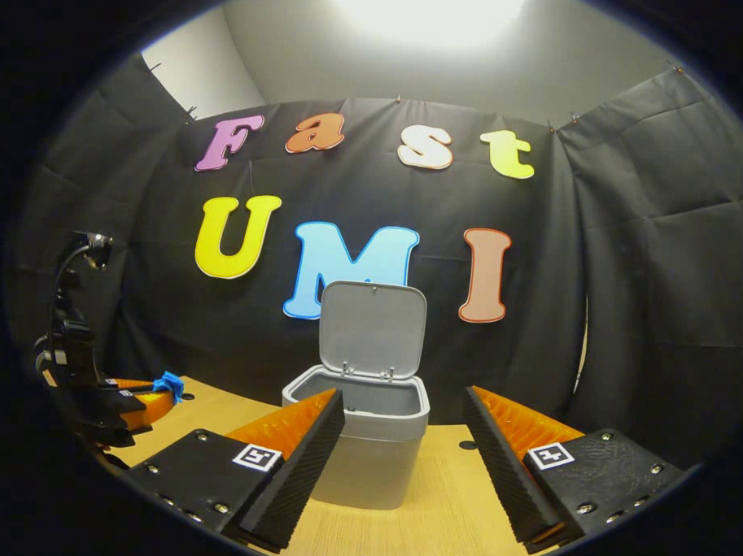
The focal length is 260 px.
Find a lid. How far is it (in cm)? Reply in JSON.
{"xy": [373, 313], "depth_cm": 47.2}
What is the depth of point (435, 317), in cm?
72.5
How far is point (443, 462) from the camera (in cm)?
50.6
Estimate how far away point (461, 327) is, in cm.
73.7
